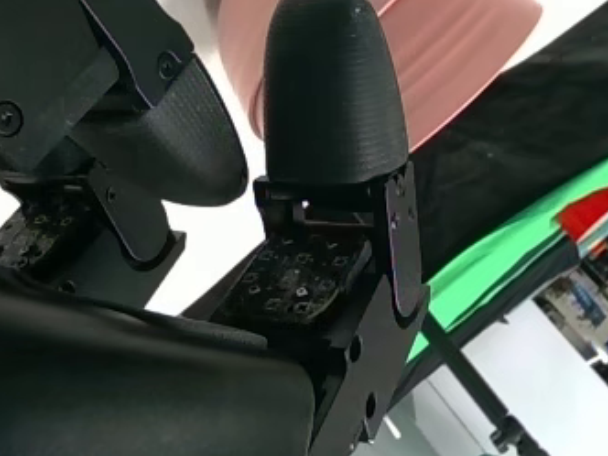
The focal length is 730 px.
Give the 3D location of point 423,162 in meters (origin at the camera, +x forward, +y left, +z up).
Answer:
(0.860, -0.144, 0.079)

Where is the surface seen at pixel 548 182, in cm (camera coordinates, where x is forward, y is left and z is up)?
(86.8, -29.8, 5.6)

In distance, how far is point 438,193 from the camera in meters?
0.847

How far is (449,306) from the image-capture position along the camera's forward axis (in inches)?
37.88

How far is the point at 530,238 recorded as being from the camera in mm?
945

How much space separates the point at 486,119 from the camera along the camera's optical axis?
0.889 m

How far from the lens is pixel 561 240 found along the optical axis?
1113 millimetres

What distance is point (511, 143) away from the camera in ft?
2.892

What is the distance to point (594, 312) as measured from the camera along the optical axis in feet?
14.162

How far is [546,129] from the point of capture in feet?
2.933

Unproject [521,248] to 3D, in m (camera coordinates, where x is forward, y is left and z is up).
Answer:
(0.956, -0.289, -0.026)

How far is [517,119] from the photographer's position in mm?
897
